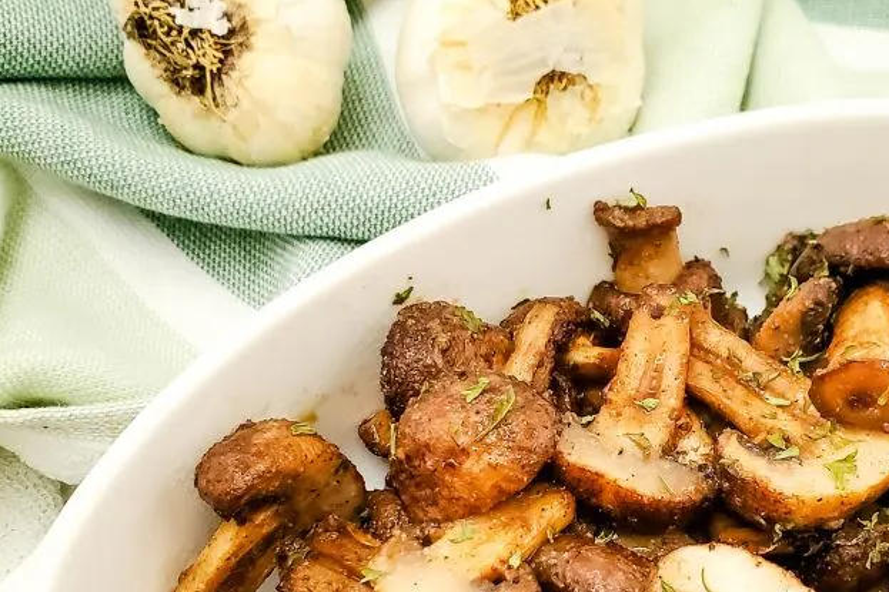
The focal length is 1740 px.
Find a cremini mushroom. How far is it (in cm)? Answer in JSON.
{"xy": [639, 427], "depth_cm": 34.6}
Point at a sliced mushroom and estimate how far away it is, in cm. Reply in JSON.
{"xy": [788, 438], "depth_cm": 34.8}
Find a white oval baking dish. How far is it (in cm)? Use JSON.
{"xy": [501, 247], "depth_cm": 36.6}
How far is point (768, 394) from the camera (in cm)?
35.9
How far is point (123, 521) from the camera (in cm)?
33.0
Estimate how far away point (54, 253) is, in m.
0.401
